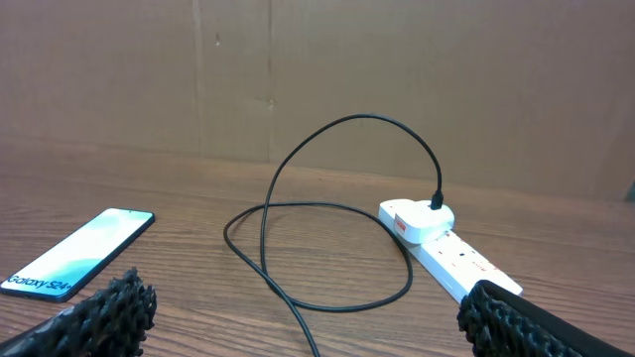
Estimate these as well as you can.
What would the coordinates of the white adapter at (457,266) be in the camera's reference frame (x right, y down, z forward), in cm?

(15.9, 9.8, 35.4)

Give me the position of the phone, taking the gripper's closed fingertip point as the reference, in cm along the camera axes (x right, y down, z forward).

(-27.3, 7.2, 23.4)

